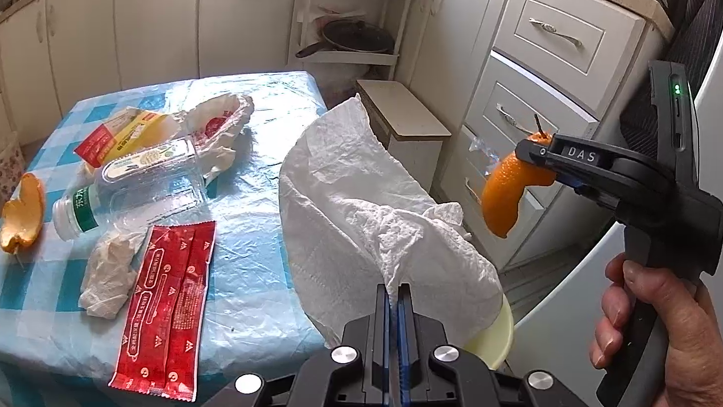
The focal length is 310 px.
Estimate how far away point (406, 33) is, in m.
0.962
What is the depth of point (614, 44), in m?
0.355
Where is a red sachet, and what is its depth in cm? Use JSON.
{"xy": [165, 311], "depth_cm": 16.7}
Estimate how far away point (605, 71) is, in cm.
39.1
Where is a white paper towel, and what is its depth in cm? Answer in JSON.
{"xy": [379, 236], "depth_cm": 12.9}
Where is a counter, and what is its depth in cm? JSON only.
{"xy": [250, 291], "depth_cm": 20.2}
